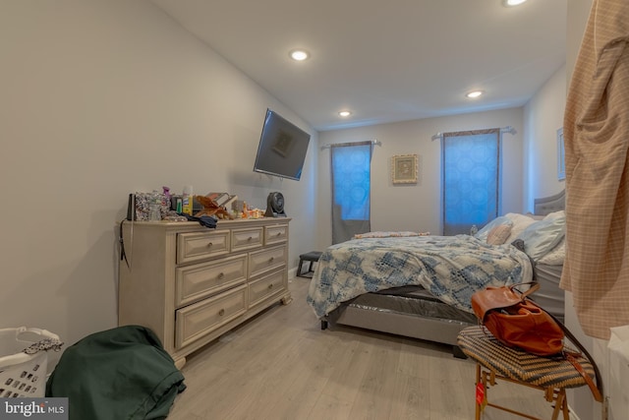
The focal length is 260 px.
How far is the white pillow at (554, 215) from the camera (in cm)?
201.6
